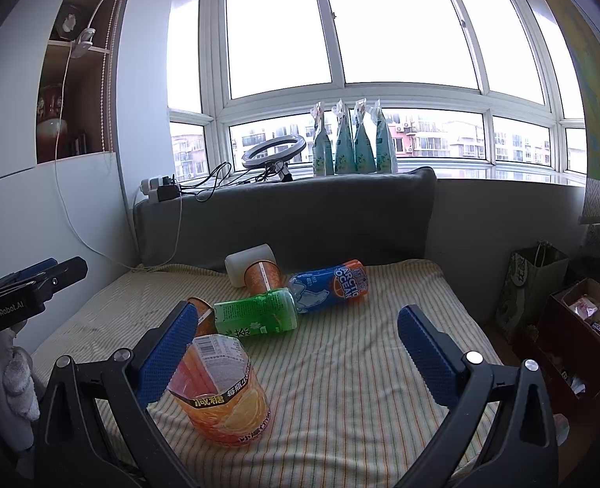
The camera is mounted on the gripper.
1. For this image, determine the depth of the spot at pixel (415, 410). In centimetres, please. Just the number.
18.7
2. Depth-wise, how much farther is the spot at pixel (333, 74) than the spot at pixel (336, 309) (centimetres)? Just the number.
65.5
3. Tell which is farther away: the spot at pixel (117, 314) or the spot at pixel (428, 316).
spot at pixel (117, 314)
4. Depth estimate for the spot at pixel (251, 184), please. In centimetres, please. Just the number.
56.4
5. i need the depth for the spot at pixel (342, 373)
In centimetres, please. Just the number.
26.0
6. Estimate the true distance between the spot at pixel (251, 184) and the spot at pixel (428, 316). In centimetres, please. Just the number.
47.1
